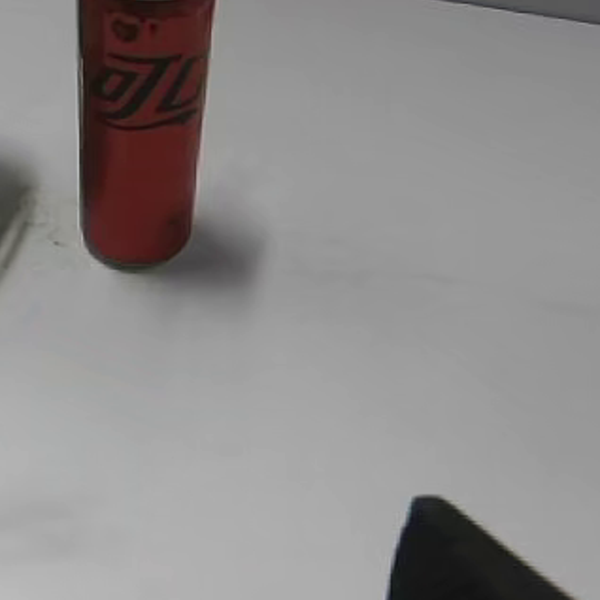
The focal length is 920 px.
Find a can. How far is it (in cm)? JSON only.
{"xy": [142, 16], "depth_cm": 34.5}
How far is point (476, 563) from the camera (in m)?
0.100
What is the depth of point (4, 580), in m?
0.340
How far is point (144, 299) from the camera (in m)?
0.432
